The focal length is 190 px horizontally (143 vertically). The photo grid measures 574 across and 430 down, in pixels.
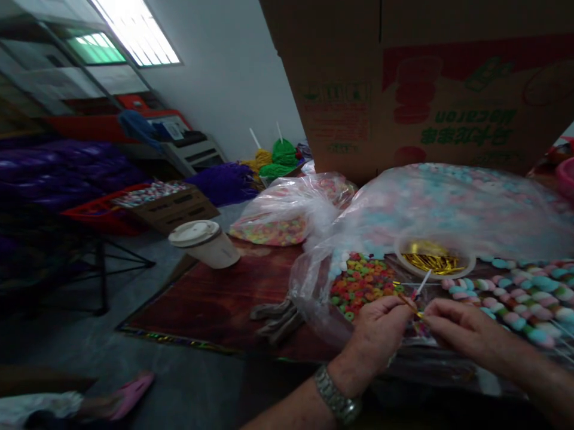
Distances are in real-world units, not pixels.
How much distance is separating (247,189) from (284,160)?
0.59 m

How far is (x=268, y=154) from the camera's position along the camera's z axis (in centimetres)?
210.2

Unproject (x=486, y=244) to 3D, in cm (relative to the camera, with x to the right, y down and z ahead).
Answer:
(44.1, 9.3, 31.6)

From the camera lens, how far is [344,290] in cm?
36.3

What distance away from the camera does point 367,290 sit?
339 mm

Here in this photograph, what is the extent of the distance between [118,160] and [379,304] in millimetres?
2490

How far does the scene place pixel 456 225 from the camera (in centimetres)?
36.5

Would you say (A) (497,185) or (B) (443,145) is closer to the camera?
(A) (497,185)

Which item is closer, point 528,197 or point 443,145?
point 528,197

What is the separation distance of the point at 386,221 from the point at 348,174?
33.3 centimetres

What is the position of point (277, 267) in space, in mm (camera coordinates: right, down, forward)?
(-18, 165, 488)

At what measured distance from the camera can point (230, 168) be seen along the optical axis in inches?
87.13

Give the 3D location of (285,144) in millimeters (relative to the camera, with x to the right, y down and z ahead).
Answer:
(-3, -874, 1919)

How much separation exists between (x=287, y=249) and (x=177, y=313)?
250 millimetres

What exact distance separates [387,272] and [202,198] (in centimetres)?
175.6

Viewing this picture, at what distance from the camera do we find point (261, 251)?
22.28 inches

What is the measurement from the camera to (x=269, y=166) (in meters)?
2.01

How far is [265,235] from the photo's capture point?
59.6cm

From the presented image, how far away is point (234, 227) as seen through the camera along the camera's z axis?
2.122ft

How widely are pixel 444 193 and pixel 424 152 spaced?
0.20 m
